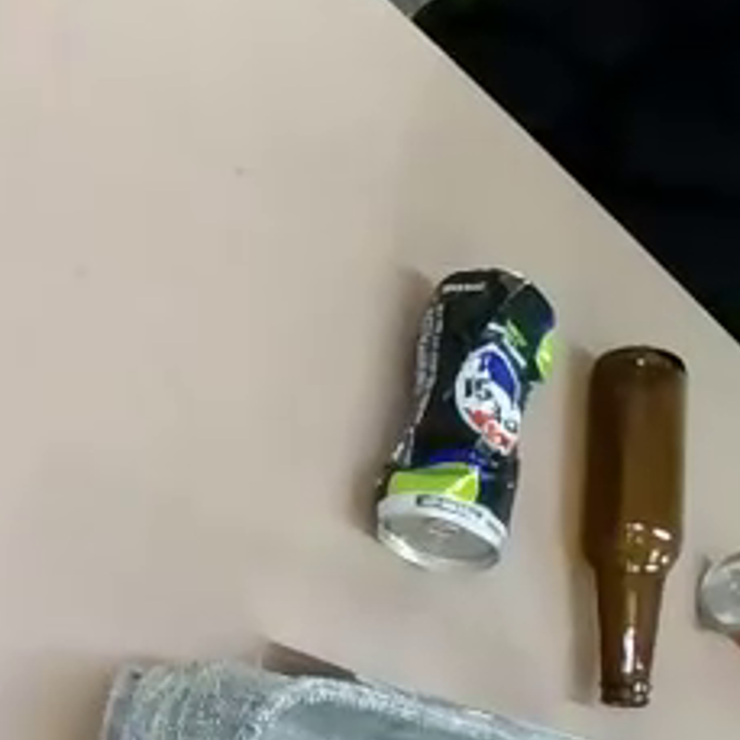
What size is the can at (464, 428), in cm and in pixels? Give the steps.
True size ≈ 13.5 cm
Opposite edges: (431, 566), (503, 274)
Apparent size = √((503 − 431)² + (566 − 274)²) = 301 px
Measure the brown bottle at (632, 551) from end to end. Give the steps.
True size ≈ 19.3 cm
Opposite edges: (628, 706), (638, 347)
Apparent size = √((638 − 628)² + (706 − 347)²) = 359 px
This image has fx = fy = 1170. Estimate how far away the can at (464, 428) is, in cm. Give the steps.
Distance = focal length × true size ÷ apparent size = 1170 × 13.5 ÷ 301 = 52.5 cm
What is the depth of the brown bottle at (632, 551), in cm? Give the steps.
Distance = focal length × true size ÷ apparent size = 1170 × 19.3 ÷ 359 = 62.9 cm
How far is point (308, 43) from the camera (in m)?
0.519
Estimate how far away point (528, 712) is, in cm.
56.7
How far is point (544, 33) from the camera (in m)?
0.787
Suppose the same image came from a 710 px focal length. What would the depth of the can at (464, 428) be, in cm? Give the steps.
Distance = focal length × true size ÷ apparent size = 710 × 13.5 ÷ 301 = 31.8 cm
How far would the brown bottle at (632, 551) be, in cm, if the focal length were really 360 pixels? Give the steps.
Distance = focal length × true size ÷ apparent size = 360 × 19.3 ÷ 359 = 19.4 cm
